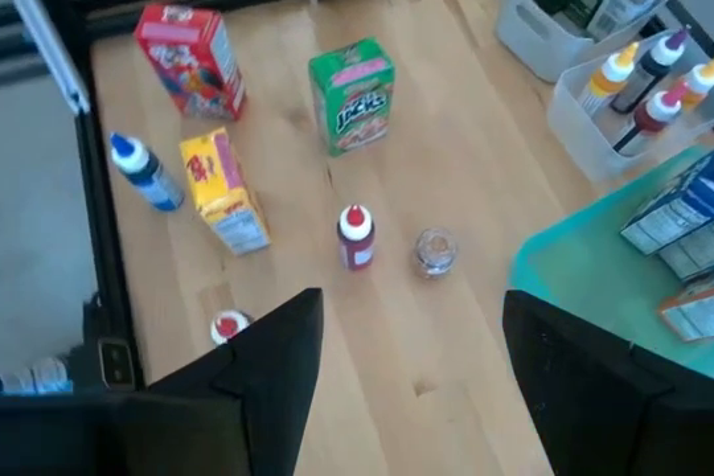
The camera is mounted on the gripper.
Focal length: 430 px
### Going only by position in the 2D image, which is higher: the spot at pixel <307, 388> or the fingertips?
The fingertips

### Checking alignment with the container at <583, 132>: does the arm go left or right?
Right

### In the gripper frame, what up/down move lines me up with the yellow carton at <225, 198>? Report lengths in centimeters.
Down by 3.8 centimeters

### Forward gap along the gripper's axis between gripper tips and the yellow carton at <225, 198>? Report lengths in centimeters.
23.7 centimeters

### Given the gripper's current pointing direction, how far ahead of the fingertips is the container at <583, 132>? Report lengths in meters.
0.390 meters

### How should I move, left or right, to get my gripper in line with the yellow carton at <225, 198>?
Left

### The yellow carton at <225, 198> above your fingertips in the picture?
Yes

